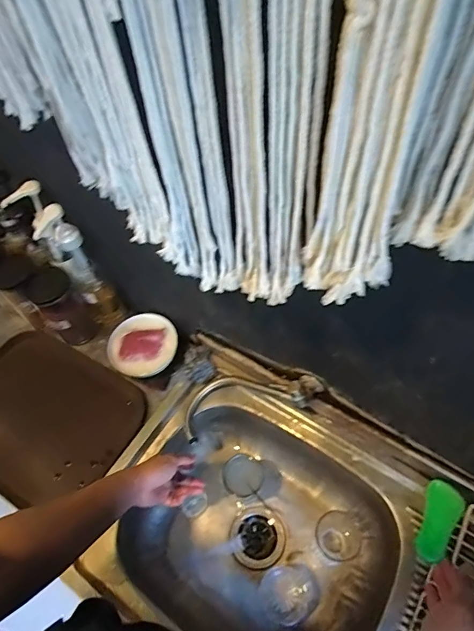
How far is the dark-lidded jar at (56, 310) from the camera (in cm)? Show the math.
Edges: (36, 270), (87, 342)
True span ≈ 19.5 cm
Span in pixels = √((87 - 36)² + (342 - 270)²) = 88 px
Focal length ≈ 420 px
Distance from the camera = focal length · true span / span in pixels = 420 · 19.5 / 88 = 93.1 cm
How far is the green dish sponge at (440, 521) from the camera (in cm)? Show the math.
Edges: (446, 482), (429, 564)
True span ≈ 13.7 cm
Span in pixels = √((446 - 429)² + (564 - 482)²) = 84 px
Distance from the camera = focal length · true span / span in pixels = 420 · 13.7 / 84 = 68.5 cm
